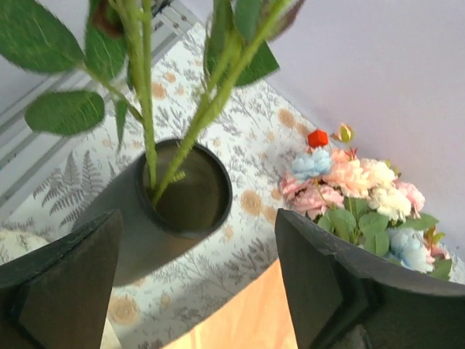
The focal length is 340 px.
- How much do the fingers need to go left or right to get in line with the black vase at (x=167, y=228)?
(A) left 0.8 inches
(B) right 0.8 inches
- (A)
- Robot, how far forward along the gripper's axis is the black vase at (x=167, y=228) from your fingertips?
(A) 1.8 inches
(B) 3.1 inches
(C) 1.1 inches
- (C)
